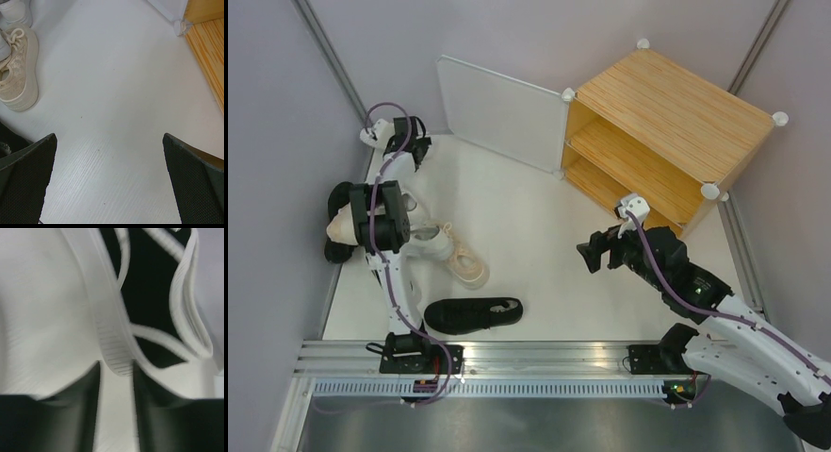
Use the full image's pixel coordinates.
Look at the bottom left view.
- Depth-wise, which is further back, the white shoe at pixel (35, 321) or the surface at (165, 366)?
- My answer is the surface at (165, 366).
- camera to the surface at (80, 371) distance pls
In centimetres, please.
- Roughly 19.7 cm from the viewpoint.
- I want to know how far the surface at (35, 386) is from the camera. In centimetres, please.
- The surface at (35, 386) sits about 17.9 cm away.
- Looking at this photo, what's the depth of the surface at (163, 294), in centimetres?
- 19.4 cm or so.
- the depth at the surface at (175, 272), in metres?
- Roughly 0.197 m.
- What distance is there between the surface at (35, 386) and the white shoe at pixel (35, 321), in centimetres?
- Straight line: 6.3 cm.
